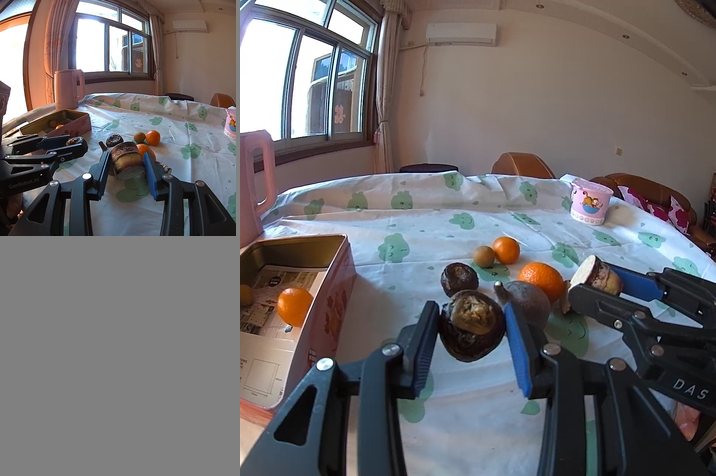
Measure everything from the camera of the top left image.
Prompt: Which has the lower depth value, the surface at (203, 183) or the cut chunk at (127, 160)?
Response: Looks like the surface at (203, 183).

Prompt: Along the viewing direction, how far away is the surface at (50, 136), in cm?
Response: Looks like 21.7 cm.

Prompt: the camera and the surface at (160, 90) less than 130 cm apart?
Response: no

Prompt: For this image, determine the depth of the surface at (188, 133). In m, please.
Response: Its depth is about 0.272 m.

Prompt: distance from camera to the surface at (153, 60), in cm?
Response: 214.3 cm.

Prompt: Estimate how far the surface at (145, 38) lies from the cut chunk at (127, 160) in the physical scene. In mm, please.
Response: That's roughly 2631 mm.

